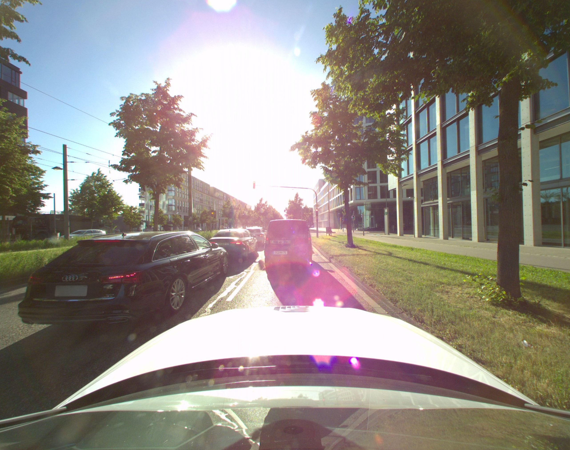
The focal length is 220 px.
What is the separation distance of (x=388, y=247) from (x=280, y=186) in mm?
13298

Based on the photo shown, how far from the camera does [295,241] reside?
24.8 ft

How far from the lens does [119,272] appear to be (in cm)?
306

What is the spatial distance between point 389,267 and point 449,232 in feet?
58.9

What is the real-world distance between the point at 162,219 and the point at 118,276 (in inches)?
2185

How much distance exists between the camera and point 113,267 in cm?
305

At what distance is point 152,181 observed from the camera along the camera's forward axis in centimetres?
1439

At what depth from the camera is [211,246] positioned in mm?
6012

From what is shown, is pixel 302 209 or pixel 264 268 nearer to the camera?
pixel 264 268

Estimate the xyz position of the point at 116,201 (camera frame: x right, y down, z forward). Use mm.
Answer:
(-18727, -2625, 24420)

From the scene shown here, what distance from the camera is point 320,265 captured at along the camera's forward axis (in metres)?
8.31

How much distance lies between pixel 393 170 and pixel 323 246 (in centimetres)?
599

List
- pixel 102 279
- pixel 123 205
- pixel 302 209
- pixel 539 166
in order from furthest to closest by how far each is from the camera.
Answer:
pixel 302 209 > pixel 123 205 > pixel 539 166 > pixel 102 279

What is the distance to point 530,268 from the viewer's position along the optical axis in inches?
276

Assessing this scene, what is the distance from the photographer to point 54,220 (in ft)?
98.6

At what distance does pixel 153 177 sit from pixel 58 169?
48.5 ft

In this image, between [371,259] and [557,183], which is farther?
[557,183]

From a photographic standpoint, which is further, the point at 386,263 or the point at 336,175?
the point at 336,175

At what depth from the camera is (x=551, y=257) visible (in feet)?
29.2

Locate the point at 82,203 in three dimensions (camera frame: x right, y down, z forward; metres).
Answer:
(-30.57, -3.19, 33.22)

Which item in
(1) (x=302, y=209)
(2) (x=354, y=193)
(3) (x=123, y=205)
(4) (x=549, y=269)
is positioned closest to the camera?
(4) (x=549, y=269)

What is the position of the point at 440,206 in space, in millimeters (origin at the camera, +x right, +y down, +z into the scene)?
(15031, -1805, 20488)

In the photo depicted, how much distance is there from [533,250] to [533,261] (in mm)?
4109
